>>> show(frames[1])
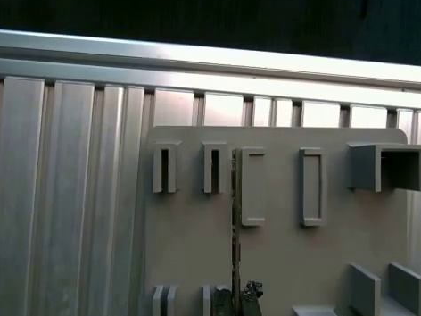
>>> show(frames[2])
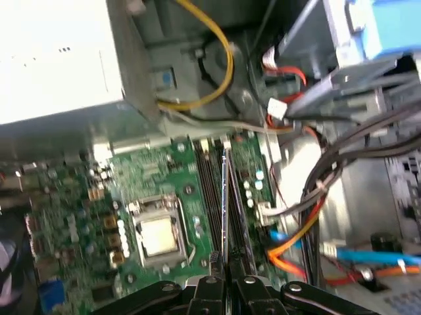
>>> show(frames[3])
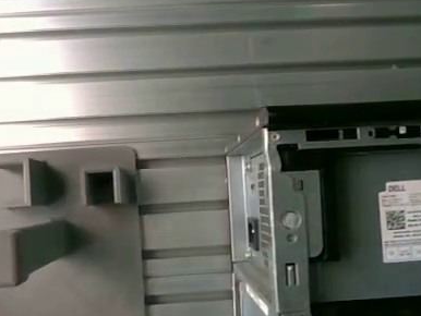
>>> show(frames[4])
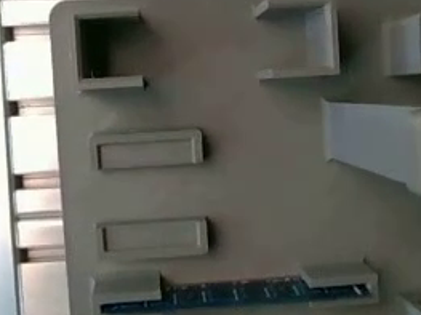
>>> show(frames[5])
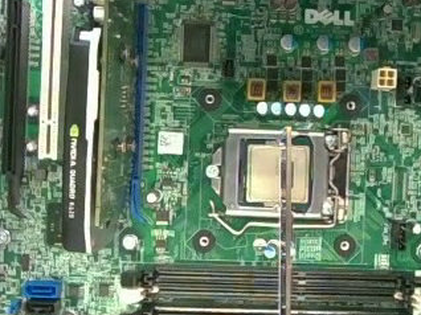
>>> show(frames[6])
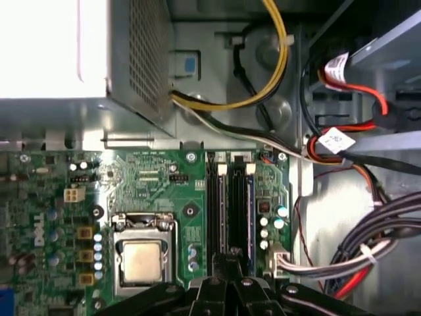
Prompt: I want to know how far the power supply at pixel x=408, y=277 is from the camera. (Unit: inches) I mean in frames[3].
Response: 9.0 inches

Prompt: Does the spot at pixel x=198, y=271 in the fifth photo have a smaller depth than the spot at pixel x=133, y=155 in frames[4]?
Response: yes

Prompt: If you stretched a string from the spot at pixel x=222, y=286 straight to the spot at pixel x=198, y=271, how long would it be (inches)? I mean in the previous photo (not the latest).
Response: 0.6 inches

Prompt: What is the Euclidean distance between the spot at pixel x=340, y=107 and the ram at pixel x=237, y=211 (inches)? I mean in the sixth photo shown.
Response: 4.8 inches

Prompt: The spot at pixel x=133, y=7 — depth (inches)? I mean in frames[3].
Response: 15.2 inches

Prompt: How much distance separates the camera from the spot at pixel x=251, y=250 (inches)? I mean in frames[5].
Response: 11.0 inches

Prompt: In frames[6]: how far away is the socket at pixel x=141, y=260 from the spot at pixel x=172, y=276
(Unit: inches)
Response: 1.1 inches

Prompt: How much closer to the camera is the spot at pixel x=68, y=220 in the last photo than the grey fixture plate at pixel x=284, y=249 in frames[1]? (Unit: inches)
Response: 2.7 inches

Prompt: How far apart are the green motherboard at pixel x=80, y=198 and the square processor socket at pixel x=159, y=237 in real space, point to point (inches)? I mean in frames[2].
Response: 3.6 inches

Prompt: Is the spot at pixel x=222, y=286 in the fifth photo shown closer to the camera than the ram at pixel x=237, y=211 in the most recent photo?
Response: no

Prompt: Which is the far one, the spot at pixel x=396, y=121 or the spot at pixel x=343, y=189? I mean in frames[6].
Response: the spot at pixel x=343, y=189

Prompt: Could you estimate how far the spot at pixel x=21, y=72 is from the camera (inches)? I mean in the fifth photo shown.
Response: 10.7 inches

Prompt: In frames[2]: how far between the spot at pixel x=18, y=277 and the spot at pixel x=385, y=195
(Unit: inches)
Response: 14.3 inches

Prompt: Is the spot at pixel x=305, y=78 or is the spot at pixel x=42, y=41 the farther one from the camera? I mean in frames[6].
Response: the spot at pixel x=305, y=78

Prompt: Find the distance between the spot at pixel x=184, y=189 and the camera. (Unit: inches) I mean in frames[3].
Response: 14.9 inches

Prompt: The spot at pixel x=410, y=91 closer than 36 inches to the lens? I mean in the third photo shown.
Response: yes

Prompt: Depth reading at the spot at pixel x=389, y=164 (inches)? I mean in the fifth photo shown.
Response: 10.8 inches

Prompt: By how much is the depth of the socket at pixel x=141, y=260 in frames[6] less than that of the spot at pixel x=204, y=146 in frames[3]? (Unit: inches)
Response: 7.1 inches

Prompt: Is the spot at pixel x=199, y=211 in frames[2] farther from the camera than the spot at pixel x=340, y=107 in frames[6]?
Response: yes

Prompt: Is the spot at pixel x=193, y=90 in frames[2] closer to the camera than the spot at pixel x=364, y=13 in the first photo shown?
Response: yes

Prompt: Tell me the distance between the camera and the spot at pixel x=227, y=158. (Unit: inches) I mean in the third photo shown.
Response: 14.7 inches

